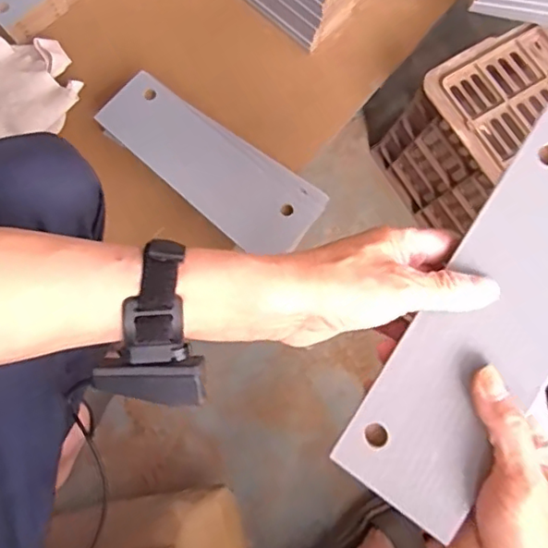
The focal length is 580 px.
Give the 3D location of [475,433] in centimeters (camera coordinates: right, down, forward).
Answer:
(12.1, 9.3, 39.7)

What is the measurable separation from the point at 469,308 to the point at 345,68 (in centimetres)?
43.6

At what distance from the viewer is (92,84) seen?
67.9cm

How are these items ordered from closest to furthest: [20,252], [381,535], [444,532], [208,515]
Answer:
[20,252] → [444,532] → [208,515] → [381,535]

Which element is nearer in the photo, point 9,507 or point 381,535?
point 9,507

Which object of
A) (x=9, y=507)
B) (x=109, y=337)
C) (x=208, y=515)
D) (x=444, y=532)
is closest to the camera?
(x=109, y=337)

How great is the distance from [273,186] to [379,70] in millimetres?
211

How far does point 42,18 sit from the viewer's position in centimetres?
65.9

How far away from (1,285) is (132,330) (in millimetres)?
78

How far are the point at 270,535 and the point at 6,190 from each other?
586mm

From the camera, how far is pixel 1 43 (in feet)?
2.161

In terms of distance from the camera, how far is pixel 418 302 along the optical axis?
372 mm

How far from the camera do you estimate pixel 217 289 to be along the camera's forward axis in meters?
0.346

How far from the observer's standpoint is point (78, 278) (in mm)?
327

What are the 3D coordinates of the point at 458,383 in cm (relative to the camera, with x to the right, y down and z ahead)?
(11.3, 6.4, 39.7)

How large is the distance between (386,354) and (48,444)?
0.251m

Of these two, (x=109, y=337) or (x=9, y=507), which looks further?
(x=9, y=507)

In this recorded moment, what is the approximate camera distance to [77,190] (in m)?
0.387

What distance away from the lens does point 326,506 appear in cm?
80.4

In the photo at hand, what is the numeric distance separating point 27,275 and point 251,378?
515mm

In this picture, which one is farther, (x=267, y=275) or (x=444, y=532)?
(x=444, y=532)

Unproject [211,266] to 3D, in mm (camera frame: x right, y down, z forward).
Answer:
(-38, -6, 347)

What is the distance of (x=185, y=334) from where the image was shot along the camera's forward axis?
36.1 centimetres
